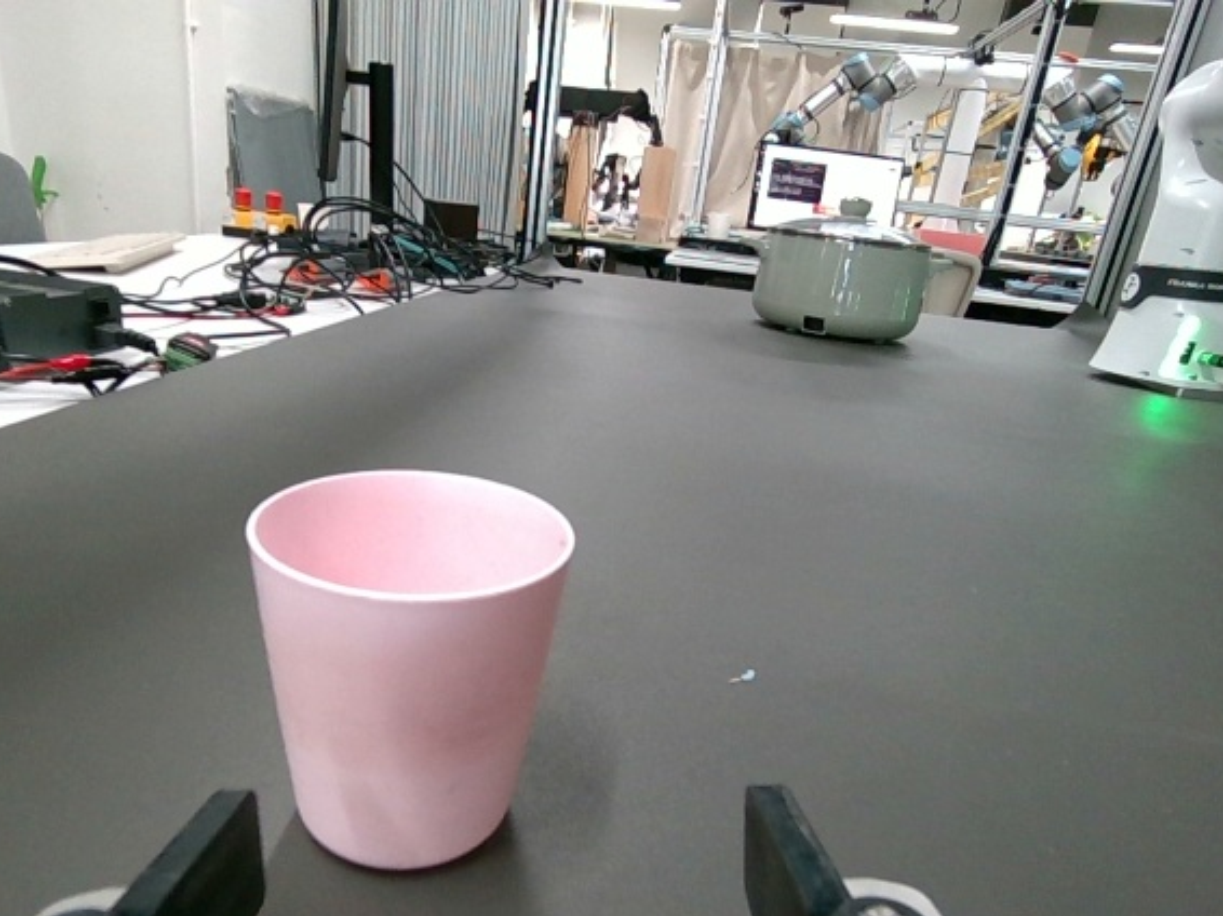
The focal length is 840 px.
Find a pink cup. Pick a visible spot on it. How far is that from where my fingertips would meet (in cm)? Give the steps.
Where the fingertips would meet: at (507, 844), depth ≈ 16.4 cm
Pink cup: at (377, 718), depth ≈ 17.8 cm
Forward = object depth - fingertip depth = 17.8 - 16.4 = 1.4 cm
Right of the fingertips ≈ -2.9 cm
Down from the fingertips ≈ -2.2 cm
Total distance = √(forward² + right² + down²) = √(1.4² + (-2.9)² + (-2.2)²) = 3.9 cm
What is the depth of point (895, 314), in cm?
118.3
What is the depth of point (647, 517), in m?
0.449
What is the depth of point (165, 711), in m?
0.251
